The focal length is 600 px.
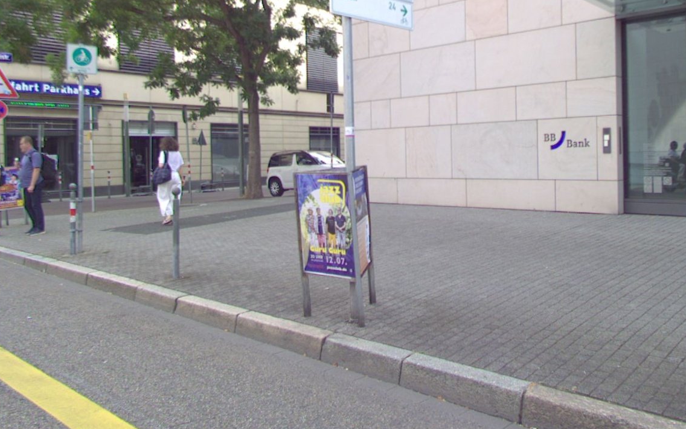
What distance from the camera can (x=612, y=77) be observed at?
9950mm

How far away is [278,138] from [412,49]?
2403cm

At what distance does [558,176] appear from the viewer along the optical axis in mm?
10856

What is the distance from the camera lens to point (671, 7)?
9.14 meters

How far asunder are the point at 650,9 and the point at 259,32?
1117 centimetres

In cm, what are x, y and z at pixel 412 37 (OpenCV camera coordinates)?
(155, -381, 1297)

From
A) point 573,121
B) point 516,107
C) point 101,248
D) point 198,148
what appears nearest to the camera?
point 101,248

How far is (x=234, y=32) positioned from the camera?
61.3ft

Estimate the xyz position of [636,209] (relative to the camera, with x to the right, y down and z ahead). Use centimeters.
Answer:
(509, -8, 1014)

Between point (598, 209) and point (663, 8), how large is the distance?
11.4 feet

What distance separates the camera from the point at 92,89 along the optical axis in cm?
2751

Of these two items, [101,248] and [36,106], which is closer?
[101,248]

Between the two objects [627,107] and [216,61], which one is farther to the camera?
[216,61]

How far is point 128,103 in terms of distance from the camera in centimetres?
2912

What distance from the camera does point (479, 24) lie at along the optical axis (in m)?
11.7

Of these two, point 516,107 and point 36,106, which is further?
point 36,106

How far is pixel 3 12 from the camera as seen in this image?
15.3 m

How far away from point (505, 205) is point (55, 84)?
17007 mm

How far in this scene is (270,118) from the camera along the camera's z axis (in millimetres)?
35804

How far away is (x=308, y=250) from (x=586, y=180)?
17.6ft

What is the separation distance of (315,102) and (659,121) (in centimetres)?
2072

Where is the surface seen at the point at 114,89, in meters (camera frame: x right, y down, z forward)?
(-10.58, -5.72, 28.56)

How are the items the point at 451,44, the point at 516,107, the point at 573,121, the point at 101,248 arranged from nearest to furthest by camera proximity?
the point at 101,248 → the point at 573,121 → the point at 516,107 → the point at 451,44
